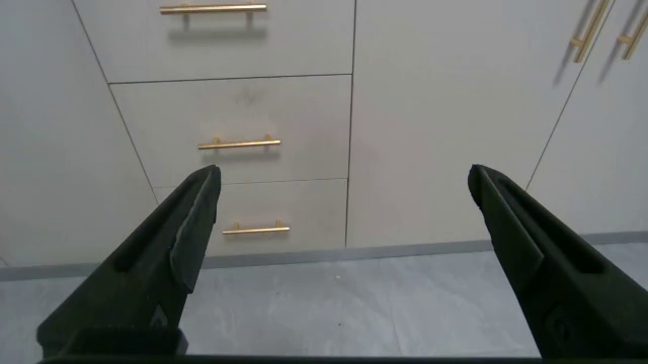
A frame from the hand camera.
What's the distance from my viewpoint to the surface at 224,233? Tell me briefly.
It's 779 millimeters away.

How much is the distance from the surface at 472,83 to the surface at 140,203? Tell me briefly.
About 699 millimeters apart.

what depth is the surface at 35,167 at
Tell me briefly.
Its depth is about 617 millimeters.

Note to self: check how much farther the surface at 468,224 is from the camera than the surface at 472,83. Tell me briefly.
Close to 258 millimeters.

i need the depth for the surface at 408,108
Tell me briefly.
Depth: 613 millimeters.

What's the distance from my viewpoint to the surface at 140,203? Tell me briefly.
Roughly 698 millimeters.

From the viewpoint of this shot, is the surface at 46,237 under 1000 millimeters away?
yep

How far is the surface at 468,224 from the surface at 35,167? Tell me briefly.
My estimate is 952 millimeters.

